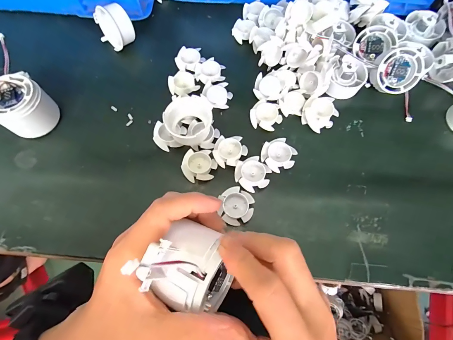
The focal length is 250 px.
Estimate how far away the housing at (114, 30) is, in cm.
34.6
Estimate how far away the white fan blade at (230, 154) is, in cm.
30.1
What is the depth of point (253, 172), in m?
0.286
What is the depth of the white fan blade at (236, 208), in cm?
27.9
